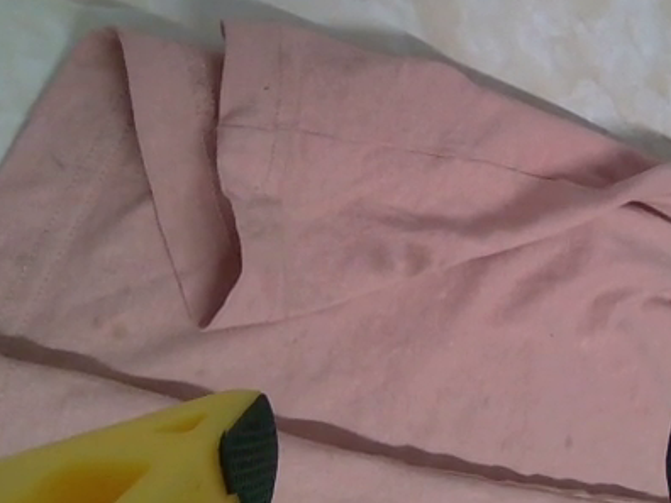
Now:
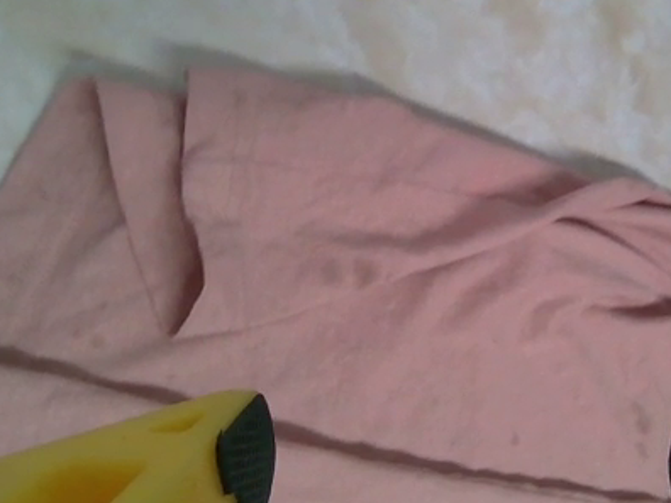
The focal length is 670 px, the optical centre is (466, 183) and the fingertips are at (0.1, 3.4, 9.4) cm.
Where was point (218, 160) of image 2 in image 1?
[258, 128]
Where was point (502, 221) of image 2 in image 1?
[566, 204]
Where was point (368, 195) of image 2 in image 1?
[422, 172]
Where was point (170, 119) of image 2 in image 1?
[203, 79]
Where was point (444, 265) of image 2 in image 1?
[502, 251]
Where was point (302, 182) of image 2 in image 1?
[350, 155]
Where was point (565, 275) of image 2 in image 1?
[626, 264]
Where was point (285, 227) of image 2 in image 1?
[330, 206]
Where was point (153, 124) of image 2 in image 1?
[184, 85]
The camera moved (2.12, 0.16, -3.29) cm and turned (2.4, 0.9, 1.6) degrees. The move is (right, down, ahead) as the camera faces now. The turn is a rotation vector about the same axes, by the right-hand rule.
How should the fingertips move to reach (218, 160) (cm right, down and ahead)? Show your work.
Match in image 1: (258, 128)
Lens distortion: small
Corrected for the turn = (258, 128) rotated by (-2.4, -0.9, -1.6) degrees = (246, 162)
Parallax in x = 246 - 218 = 28 px
Pixels from centre = 246 - 466 = -220 px
Depth = (focal length * move right - pixels from centre * move ahead) / parallax = (670 * 2.12 - (-220) * (-3.29)) / 28 = (1420.4 - 723.8) / 28 = 696.6 / 28 = 24.9 cm
Right of the camera = (x - centre x) * depth / focal length = (218 - 466) * 24.9 / 670 = -9.2 cm
Down from the camera = (y - centre y) * depth / focal length = (160 - 183) * 24.9 / 670 = -0.9 cm
From the fingertips = (right, down, depth) - fingertips = (-9.2, -0.9, 24.9) - (0.1, 3.4, 9.4) = (-9.3, -4.3, 15.5) cm
Would the fingertips close on that exact spot? no
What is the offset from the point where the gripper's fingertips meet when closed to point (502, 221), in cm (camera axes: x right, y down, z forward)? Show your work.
Match in image 1: (566, 204)
Lens distortion: small
Corrected for the turn = (566, 204) rotated by (-2.4, -0.9, -1.6) degrees = (556, 229)
Parallax in x = 556 - 502 = 54 px
Pixels from centre = 556 - 466 = 90 px
Depth = (focal length * move right - pixels from centre * move ahead) / parallax = (670 * 2.12 - 90 * (-3.29)) / 54 = (1420.4 - (-296.1)) / 54 = 1716.5 / 54 = 31.8 cm
Right of the camera = (x - centre x) * depth / focal length = (502 - 466) * 31.8 / 670 = 1.7 cm
Down from the camera = (y - centre y) * depth / focal length = (221 - 183) * 31.8 / 670 = 1.8 cm
From the fingertips = (right, down, depth) - fingertips = (1.7, 1.8, 31.8) - (0.1, 3.4, 9.4) = (1.6, -1.6, 22.4) cm
Would the fingertips close on that exact spot? no
